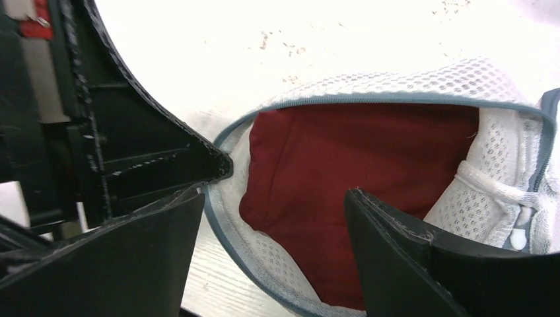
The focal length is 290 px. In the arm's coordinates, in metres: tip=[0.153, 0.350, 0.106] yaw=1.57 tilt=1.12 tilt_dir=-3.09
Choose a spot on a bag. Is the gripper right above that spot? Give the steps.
Bag: at (434, 138)
Spot straight below the gripper: (277, 198)
Error right in the image ≈ 0.091 m
Error up in the image ≈ 0.031 m
Image right, in the arm's axes = (cos(yaw), sin(yaw)) = (cos(1.57), sin(1.57)) = (0.001, 1.000)
Image up, in the arm's axes = (-sin(yaw), cos(yaw)) = (-1.000, 0.001)
Move = error right * image right + error up * image up = 0.091 * (0.001, 1.000) + 0.031 * (-1.000, 0.001) = (-0.031, 0.091) m
New position = tip + move = (0.153, 0.350) + (-0.031, 0.091) = (0.122, 0.441) m
Distance to move = sqrt((-0.031)^2 + 0.091^2) = 0.096 m
Lined up (within 0.02 m)? 0.096 >= 0.02, so no
